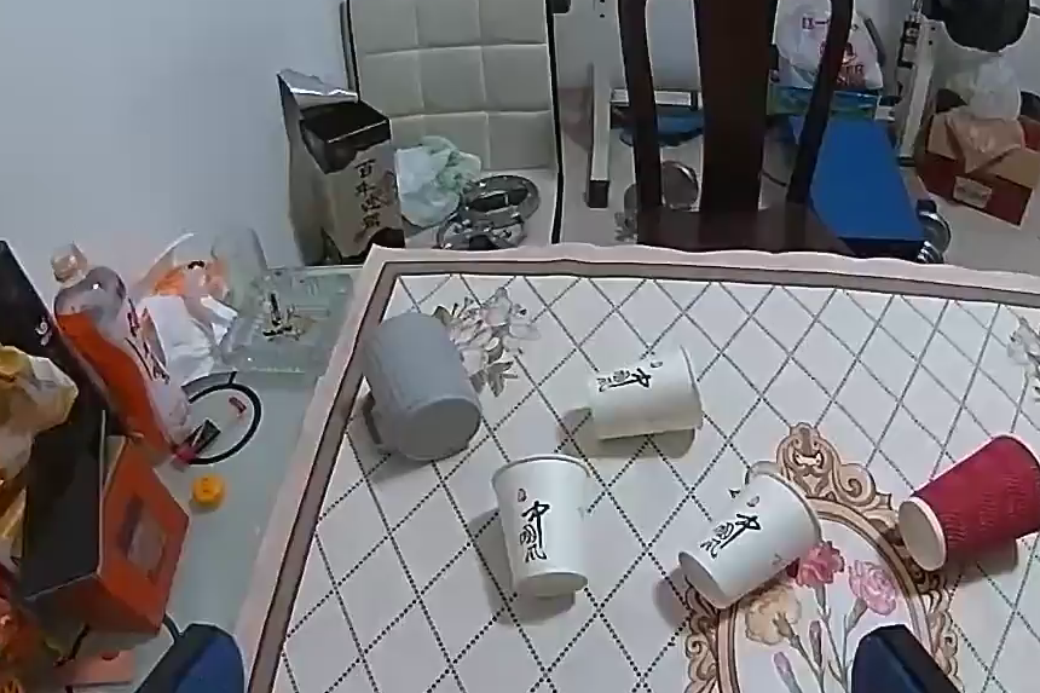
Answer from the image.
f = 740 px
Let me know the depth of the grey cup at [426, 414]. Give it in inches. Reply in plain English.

The grey cup at [426, 414] sits 23.9in from the camera.

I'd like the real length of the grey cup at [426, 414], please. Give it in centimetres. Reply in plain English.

The real-world length of the grey cup at [426, 414] comes to approximately 13.1cm.

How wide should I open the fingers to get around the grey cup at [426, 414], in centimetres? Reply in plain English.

The physical width of the grey cup at [426, 414] comes out to 8.5cm.

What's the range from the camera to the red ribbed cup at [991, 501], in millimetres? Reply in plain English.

The camera sees the red ribbed cup at [991, 501] at a depth of 504mm.

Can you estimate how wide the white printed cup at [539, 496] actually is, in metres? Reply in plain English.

The width of the white printed cup at [539, 496] is 0.061m.

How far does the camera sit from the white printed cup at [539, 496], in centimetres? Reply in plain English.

The camera is separated from the white printed cup at [539, 496] by 54.5cm.

